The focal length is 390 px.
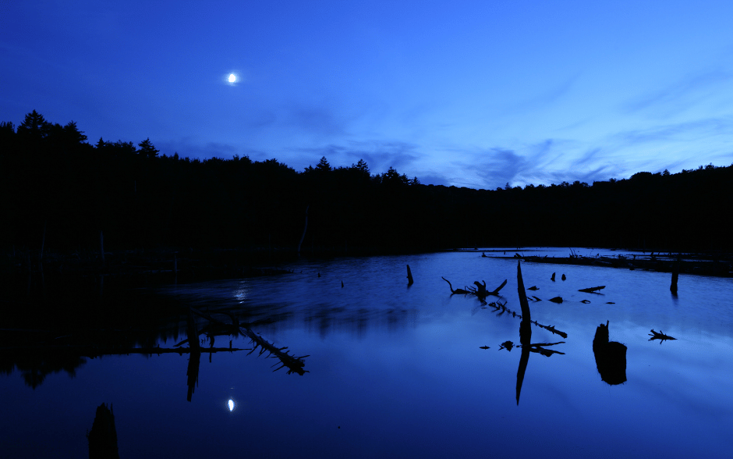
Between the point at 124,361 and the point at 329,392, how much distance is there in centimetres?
676

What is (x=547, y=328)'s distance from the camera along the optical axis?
634 inches

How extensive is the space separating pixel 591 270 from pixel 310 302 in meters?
38.6

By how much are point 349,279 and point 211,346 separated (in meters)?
26.7

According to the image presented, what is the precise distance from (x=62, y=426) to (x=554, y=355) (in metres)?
13.5

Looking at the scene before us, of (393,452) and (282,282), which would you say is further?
(282,282)

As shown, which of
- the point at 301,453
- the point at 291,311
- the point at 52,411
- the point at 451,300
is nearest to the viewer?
the point at 301,453

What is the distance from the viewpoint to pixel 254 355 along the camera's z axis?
1254 cm

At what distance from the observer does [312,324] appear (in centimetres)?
1795

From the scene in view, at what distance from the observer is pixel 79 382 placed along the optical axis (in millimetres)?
10234

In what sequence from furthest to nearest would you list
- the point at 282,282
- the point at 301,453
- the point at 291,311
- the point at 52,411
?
the point at 282,282 → the point at 291,311 → the point at 52,411 → the point at 301,453

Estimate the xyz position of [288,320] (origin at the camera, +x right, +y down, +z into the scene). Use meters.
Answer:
(-3.74, 4.38, 18.78)

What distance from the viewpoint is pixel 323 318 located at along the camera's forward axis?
1930cm

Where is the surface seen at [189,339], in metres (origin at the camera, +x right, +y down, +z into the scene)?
(-5.22, 3.24, 11.52)

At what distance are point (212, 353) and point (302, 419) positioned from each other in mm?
5524

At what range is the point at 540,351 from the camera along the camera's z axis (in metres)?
13.4

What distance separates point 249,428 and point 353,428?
2104 millimetres

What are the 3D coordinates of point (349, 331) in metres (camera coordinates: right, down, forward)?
(-0.72, 4.36, 16.70)

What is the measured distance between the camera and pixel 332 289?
3080 centimetres

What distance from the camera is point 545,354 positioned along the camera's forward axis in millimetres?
13125

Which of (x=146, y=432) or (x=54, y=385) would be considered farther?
(x=54, y=385)

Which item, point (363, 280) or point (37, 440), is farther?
point (363, 280)

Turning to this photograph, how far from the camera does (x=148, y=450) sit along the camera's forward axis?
23.3 ft
